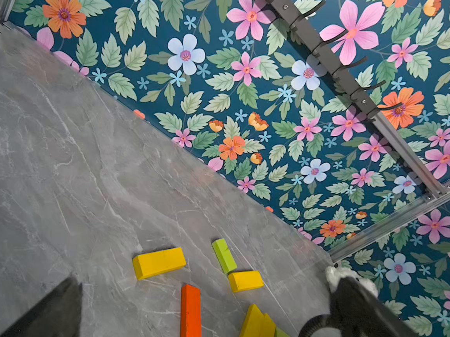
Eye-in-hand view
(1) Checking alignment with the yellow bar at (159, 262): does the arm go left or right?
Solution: Left
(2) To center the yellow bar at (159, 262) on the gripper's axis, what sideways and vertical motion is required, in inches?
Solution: Left by 3.3 in, down by 9.9 in
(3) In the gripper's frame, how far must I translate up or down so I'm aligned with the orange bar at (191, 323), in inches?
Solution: Down by 12.1 in
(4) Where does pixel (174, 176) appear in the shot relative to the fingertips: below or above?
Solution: Above
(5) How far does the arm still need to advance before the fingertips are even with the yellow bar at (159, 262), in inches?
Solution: 8.8 in
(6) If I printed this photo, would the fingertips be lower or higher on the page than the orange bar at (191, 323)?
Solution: Higher
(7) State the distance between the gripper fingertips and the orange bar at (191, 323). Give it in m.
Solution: 0.351 m
